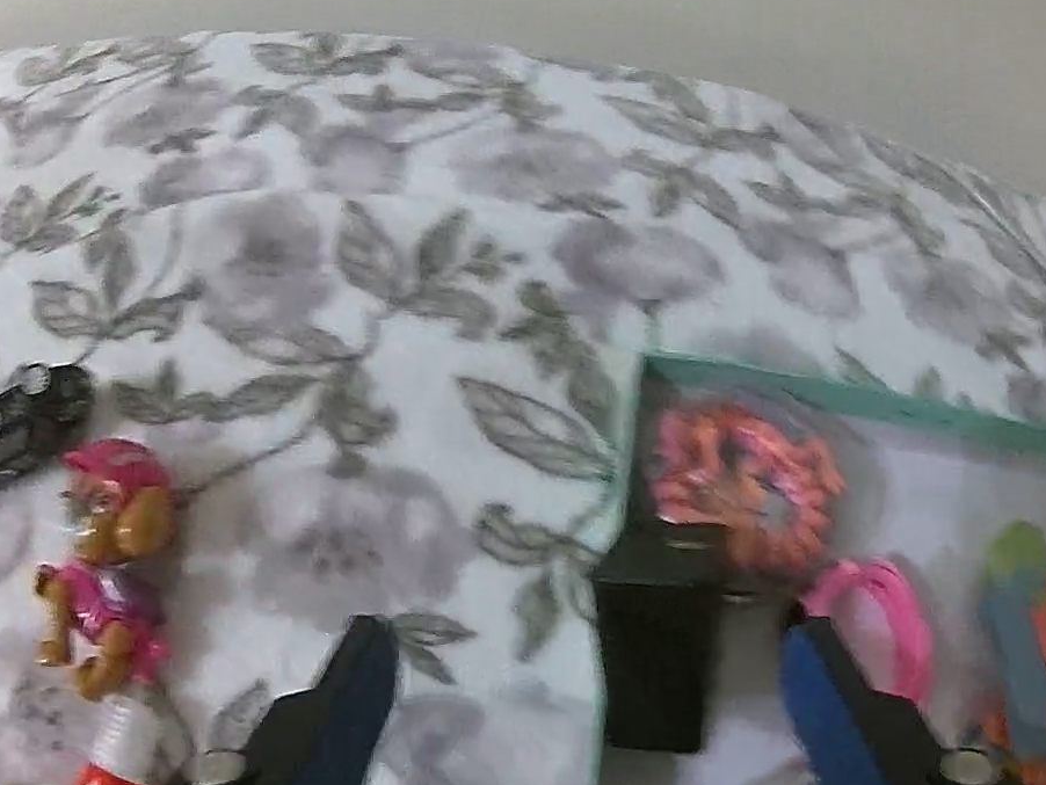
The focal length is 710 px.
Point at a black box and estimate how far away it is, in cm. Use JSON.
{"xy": [656, 659], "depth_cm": 16.3}
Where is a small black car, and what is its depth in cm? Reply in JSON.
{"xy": [11, 427], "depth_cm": 19.0}
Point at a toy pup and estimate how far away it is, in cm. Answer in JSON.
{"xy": [109, 566], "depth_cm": 17.6}
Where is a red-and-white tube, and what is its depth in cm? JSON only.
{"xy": [115, 763], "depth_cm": 15.7}
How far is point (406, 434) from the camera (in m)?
0.238
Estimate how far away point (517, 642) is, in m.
0.210
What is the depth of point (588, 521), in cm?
23.2
